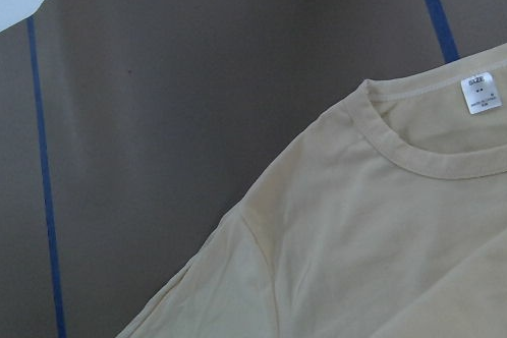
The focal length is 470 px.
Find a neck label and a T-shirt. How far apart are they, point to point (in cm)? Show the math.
Neck label: pixel (480, 91), depth: about 32.6 cm
T-shirt: pixel (402, 271), depth: about 32.6 cm
Gap in the image plane: about 13.6 cm
Depth gap = 32.6 - 32.6 = 0.0 cm
Total distance = sqrt(gap in the image plane^2 + depth gap^2) = sqrt(13.6^2 + 0.0^2) = 13.6 cm
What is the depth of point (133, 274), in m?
0.423
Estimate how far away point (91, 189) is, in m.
0.456
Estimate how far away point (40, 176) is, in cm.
48.4
